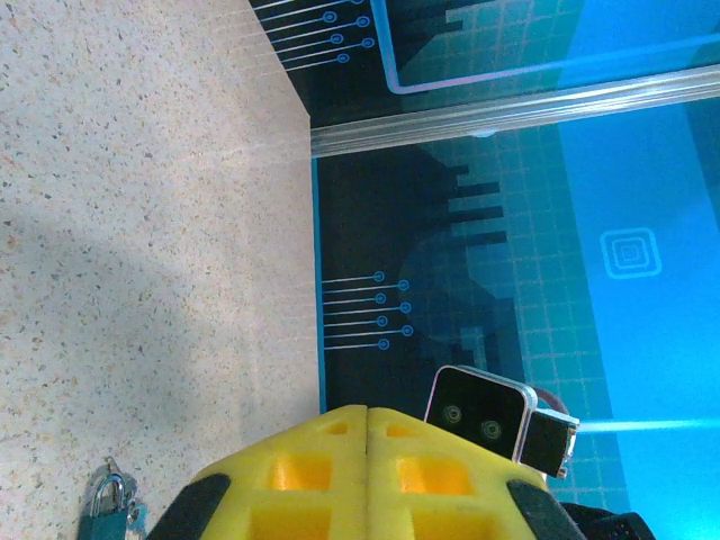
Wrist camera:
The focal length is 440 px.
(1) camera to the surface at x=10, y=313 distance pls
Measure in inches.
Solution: 7.3 in.
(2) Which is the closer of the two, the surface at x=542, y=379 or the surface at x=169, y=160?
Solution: The surface at x=169, y=160.
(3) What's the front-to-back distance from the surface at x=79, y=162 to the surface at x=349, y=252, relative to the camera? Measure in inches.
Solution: 20.0 in.
